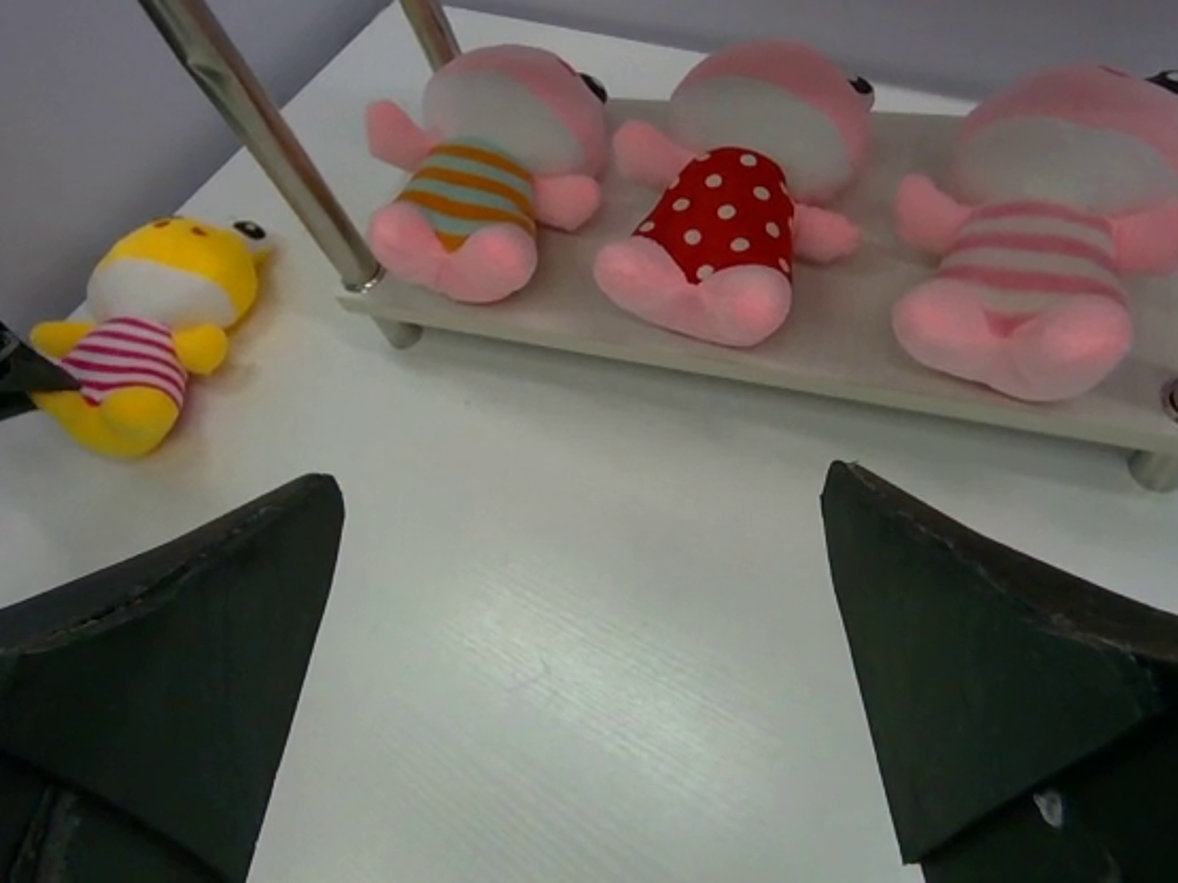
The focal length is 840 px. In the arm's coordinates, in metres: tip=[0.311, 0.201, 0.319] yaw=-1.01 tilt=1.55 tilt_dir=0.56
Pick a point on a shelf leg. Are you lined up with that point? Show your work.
Shelf leg: at (334, 236)
Where the gripper would land if lowered straight down: (750, 820)
Error right in the image ≈ -0.200 m
Error up in the image ≈ 0.299 m
Image right, in the arm's axes = (cos(yaw), sin(yaw)) = (cos(-1.01), sin(-1.01)) = (0.532, -0.847)
Image up, in the arm's axes = (-sin(yaw), cos(yaw)) = (0.847, 0.532)
Move = error right × image right + error up × image up = -0.200 × (0.532, -0.847) + 0.299 × (0.847, 0.532) = (0.147, 0.328) m
New position = tip + move = (0.311, 0.201) + (0.147, 0.328) = (0.458, 0.529) m
Length of the move = √(0.147² + 0.328²) = 0.359 m
Lined up (within 0.02 m)? 0.359 ≥ 0.02, so no
